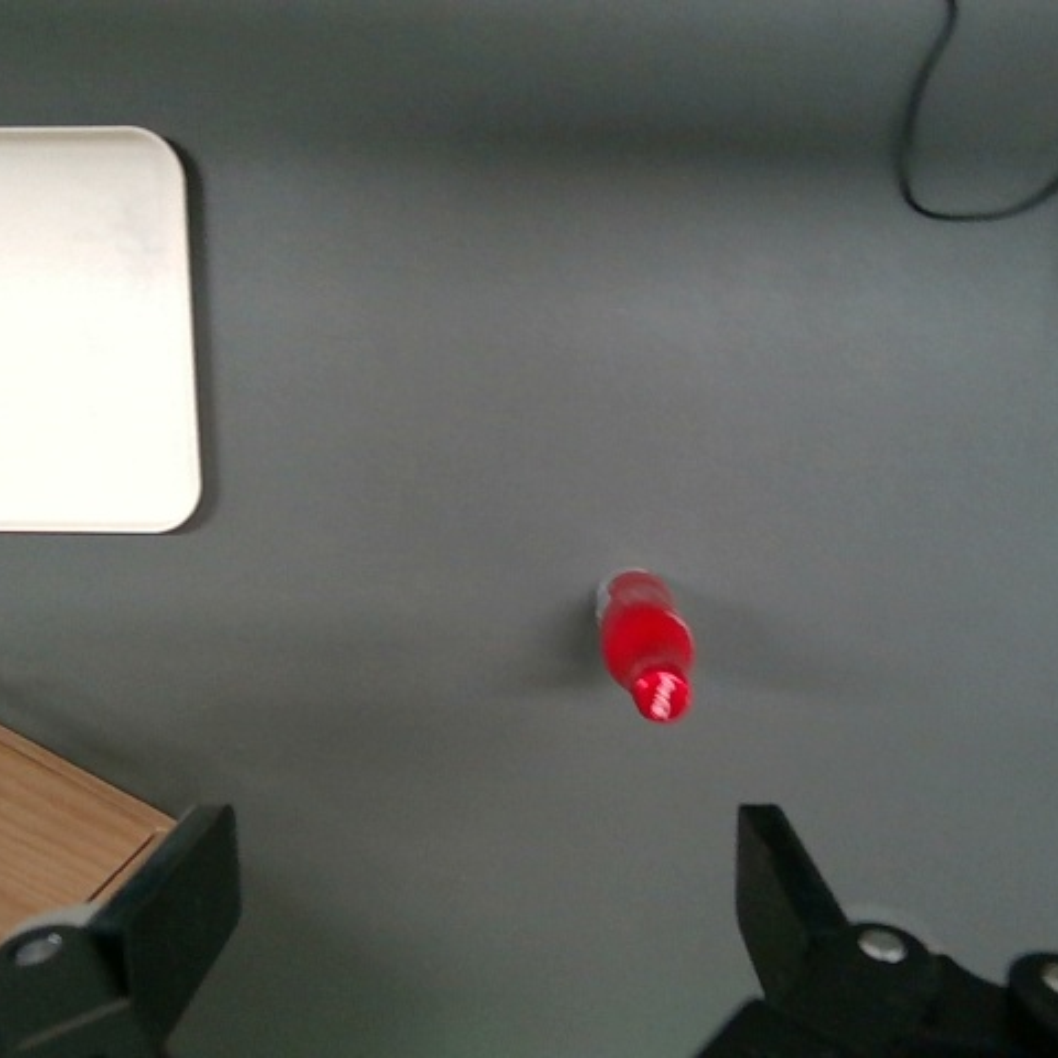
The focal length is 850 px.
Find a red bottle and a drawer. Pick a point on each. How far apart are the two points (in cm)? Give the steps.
Red bottle: pixel (644, 638), depth ≈ 46.0 cm
Drawer: pixel (51, 838), depth ≈ 54.9 cm
Gap across the image ≈ 40.0 cm
Depth gap = 54.9 − 46.0 = 8.9 cm
Straight-line distance = √(gap across the image² + depth gap²) = √(40.0² + 8.9²) = 41.0 cm
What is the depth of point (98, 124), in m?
0.556
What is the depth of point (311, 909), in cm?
64.3
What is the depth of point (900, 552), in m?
0.588
